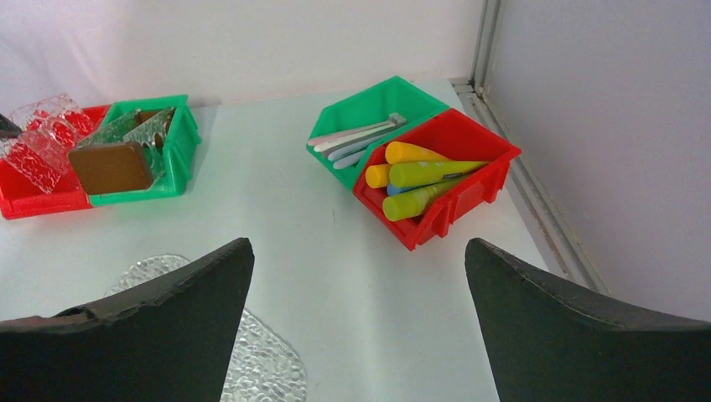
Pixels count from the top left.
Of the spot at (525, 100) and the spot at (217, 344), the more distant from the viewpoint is the spot at (525, 100).
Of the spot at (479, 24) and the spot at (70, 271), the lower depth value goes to the spot at (70, 271).
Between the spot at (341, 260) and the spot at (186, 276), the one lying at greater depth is the spot at (341, 260).
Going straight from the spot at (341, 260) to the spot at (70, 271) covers thirty-five centimetres.
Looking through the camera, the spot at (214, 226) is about fifty centimetres away.
